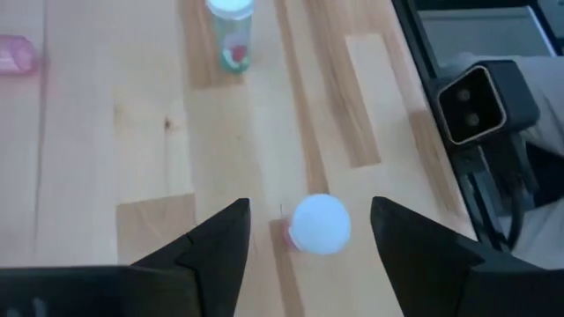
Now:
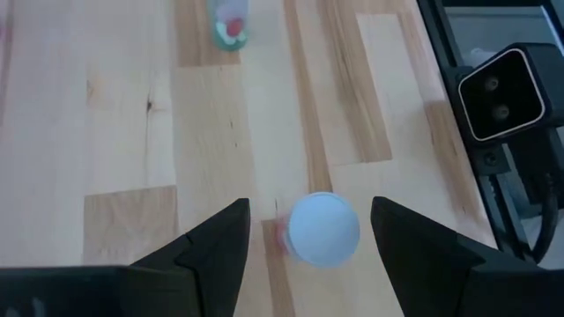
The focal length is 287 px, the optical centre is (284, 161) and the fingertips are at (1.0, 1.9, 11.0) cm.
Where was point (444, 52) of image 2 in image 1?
[425, 66]
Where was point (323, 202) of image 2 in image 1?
[321, 202]
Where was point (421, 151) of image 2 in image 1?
[407, 155]
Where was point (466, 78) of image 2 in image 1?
[443, 90]
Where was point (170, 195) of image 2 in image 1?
[189, 201]
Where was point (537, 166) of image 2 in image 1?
[503, 164]
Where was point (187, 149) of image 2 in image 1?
[201, 161]
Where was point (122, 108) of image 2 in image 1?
[144, 128]
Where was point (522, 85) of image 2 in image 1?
[487, 97]
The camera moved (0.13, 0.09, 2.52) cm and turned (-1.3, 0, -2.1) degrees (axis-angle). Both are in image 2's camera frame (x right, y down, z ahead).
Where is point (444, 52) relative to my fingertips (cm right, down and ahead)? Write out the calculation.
Same point in image 1: (425, 66)
Lens distortion: small, but the shift is too small to rely on once the turn is undone
Depth ≈ 21.1 cm
Right of the camera ≈ 11.9 cm
Down from the camera ≈ -8.1 cm
From the fingertips = (right, down, depth) - fingertips = (11.9, -8.1, 21.1) - (1.0, 1.9, 11.0) = (10.9, -10.0, 10.1) cm
If I closed now, would that point be between the fingertips? no
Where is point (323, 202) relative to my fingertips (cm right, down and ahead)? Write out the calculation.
Same point in image 1: (321, 202)
Lens distortion: small
Without the rotation = (321, 202) rotated by (1.3, 0, 2.1) degrees = (319, 197)
Shift in y = 197 - 202 = -5 px, too small to triangulate
Depth ≈ 10.3 cm
Right of the camera = (x - centre x) × depth / focal length = (323 - 284) × 10.3 / 287 = 1.4 cm
Down from the camera = (y - centre y) × depth / focal length = (202 - 161) × 10.3 / 287 = 1.5 cm
From the fingertips = (right, down, depth) - fingertips = (1.4, 1.5, 10.3) - (1.0, 1.9, 11.0) = (0.4, -0.4, -0.7) cm
If I closed now, would that point be between the fingertips? yes
